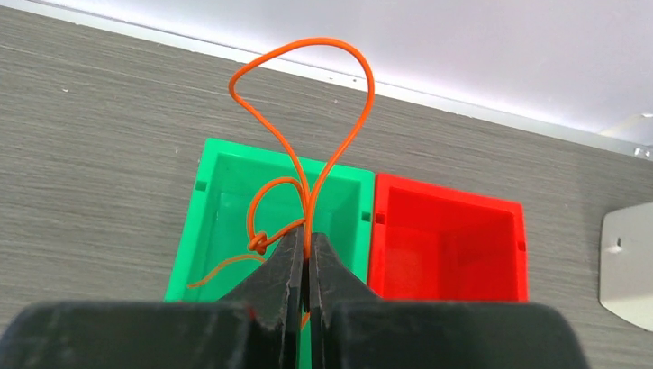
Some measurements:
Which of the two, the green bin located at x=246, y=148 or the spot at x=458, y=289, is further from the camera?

The spot at x=458, y=289 is further.

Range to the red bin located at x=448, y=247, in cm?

Its depth is about 35.7 cm.

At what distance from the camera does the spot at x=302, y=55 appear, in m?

Somewhere near 0.398 m.

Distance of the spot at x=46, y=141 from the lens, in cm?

31.0 cm from the camera.

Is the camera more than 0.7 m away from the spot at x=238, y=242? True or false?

false

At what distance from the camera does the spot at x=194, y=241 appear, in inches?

That's 9.2 in.

